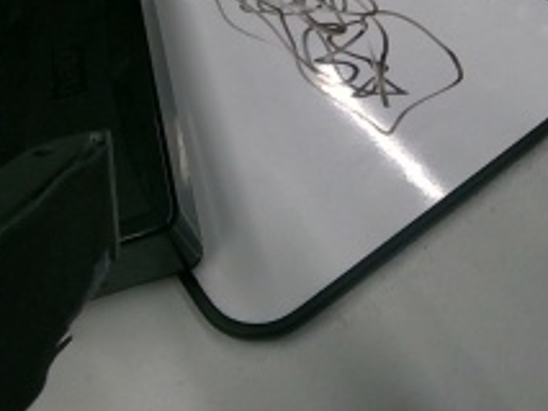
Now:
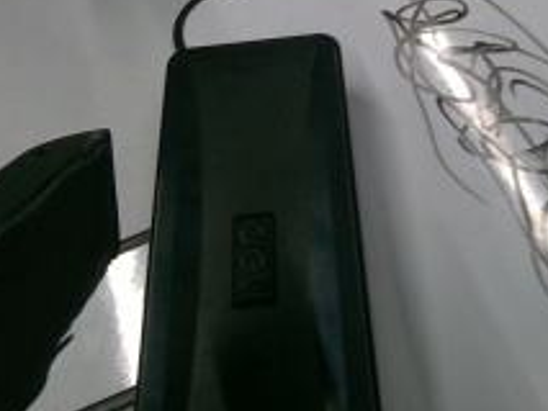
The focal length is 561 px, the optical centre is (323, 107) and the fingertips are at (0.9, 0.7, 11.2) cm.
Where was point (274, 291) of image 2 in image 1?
[84, 85]
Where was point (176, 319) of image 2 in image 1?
[10, 113]
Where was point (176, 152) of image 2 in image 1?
[5, 20]
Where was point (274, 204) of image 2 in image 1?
[81, 39]
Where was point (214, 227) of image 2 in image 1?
[37, 57]
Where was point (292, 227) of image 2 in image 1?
[95, 49]
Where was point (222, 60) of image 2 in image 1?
out of view
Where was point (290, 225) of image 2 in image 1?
[94, 48]
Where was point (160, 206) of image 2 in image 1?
out of view
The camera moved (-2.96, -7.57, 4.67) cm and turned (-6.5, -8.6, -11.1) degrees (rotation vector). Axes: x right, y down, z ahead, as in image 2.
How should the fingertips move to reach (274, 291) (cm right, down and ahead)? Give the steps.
In image 1: (84, 85)
Lens distortion: small
Corrected for the turn = (84, 85) rotated by (6.5, 8.6, 11.1) degrees = (189, -13)
Parallax in y = -13 - 291 = -304 px
Pixels from centre = -13 - 107 = -120 px
Depth = (focal length * move down - pixels from centre * move ahead) / parallax = (561 * (-7.57) - (-120) * 4.67) / (-304) = (-4246.77 - (-560.4)) / (-304) = -3686.37 / (-304) = 12.1 cm
Right of the camera = (x - centre x) * depth / focal length = (274 - 323) * 12.1 / 561 = -1.1 cm
Down from the camera = (y - centre y) * depth / focal length = (291 - 107) * 12.1 / 561 = 4.0 cm
Offset = (right, down, depth) - fingertips = (-1.1, 4.0, 12.1) - (0.9, 0.7, 11.2) = (-2.0, 3.3, 0.9) cm
Between the fingers? no
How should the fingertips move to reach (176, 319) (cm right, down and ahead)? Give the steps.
In image 1: (10, 113)
Lens distortion: small
Corrected for the turn = (10, 113) rotated by (6.5, 8.6, 11.1) degrees = (120, 2)
Parallax in y = 2 - 319 = -317 px
Pixels from centre = 2 - 107 = -105 px
Depth = (focal length * move down - pixels from centre * move ahead) / parallax = (561 * (-7.57) - (-105) * 4.67) / (-317) = (-4246.77 - (-490.35)) / (-317) = -3756.42 / (-317) = 11.8 cm
Right of the camera = (x - centre x) * depth / focal length = (176 - 323) * 11.8 / 561 = -3.1 cm
Down from the camera = (y - centre y) * depth / focal length = (319 - 107) * 11.8 / 561 = 4.5 cm
Offset = (right, down, depth) - fingertips = (-3.1, 4.5, 11.8) - (0.9, 0.7, 11.2) = (-4.0, 3.8, 0.6) cm
Between the fingers? no
